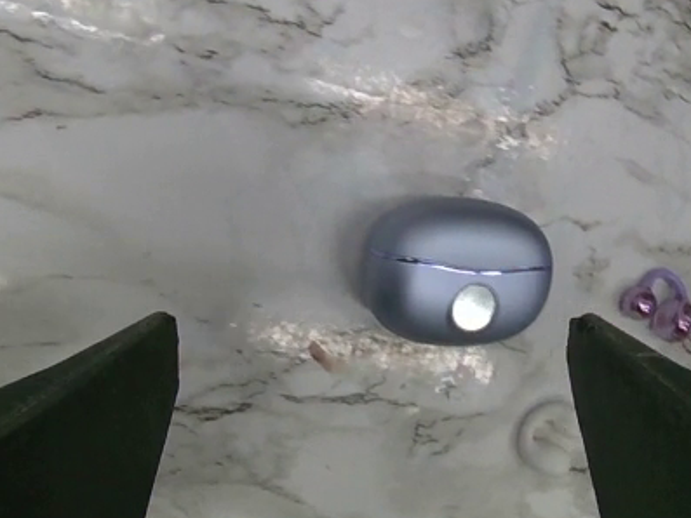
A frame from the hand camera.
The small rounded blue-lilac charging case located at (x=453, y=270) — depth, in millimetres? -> ~203 millimetres.
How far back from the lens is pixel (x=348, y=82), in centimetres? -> ~21.3 centimetres.
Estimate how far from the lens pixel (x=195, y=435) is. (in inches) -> ~8.7 inches.
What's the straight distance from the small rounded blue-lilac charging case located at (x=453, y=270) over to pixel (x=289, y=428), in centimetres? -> ~7.8 centimetres.
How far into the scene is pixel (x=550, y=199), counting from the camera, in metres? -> ~0.241 metres.
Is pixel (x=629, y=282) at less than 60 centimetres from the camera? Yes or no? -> Yes.
